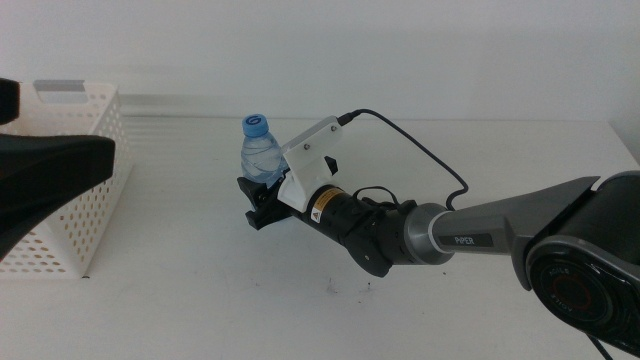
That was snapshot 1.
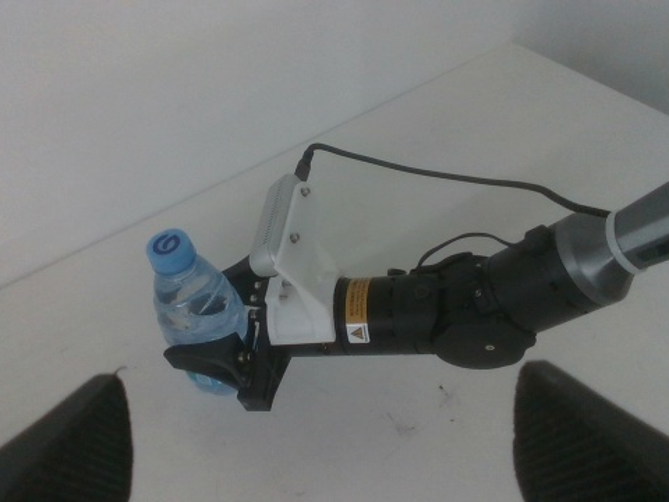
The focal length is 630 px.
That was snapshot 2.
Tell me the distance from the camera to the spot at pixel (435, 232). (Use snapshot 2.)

663 mm

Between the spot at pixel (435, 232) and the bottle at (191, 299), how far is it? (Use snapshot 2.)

307 mm

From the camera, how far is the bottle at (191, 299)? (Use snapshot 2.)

442 mm

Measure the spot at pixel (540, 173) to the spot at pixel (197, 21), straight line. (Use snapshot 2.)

397 mm

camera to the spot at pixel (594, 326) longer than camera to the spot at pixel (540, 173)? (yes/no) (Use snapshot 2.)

no

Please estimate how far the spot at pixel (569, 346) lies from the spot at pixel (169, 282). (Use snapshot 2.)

344 mm

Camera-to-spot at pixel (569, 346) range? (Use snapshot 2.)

556 mm

